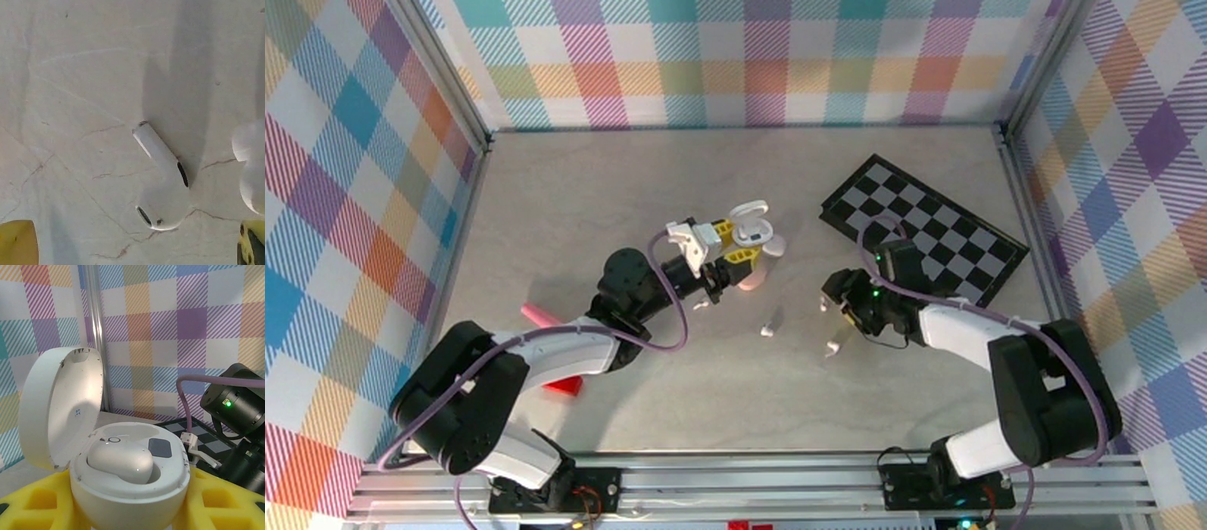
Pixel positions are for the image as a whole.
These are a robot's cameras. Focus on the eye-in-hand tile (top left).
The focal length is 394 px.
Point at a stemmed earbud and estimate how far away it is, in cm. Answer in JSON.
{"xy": [159, 186], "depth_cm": 12.0}
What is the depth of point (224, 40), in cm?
10.2
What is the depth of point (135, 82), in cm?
12.7
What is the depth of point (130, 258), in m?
0.151
